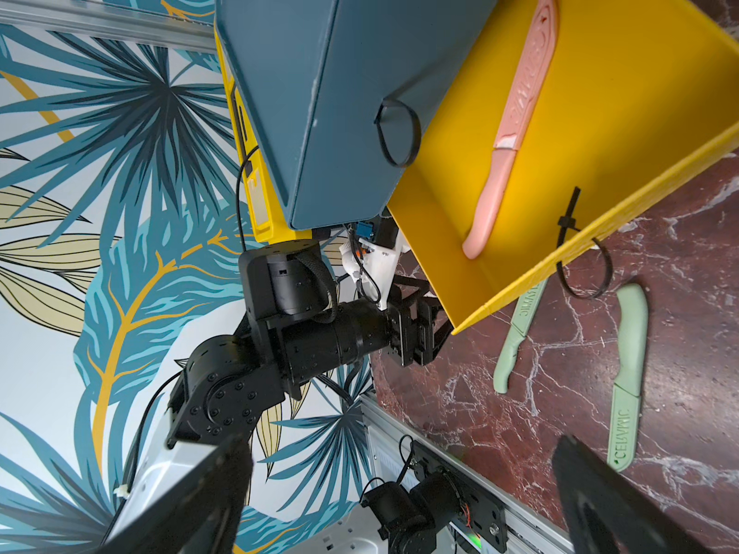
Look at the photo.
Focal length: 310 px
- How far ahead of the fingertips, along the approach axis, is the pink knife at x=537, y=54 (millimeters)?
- 166 mm
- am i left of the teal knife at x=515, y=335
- Yes
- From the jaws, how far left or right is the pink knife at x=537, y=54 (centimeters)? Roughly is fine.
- 8 cm right
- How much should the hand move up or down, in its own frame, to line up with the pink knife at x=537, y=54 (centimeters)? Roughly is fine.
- 11 cm up
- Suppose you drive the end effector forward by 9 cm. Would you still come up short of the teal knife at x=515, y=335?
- Yes
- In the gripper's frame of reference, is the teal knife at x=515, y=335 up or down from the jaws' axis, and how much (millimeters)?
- 124 mm down
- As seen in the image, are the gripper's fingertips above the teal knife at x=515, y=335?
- No
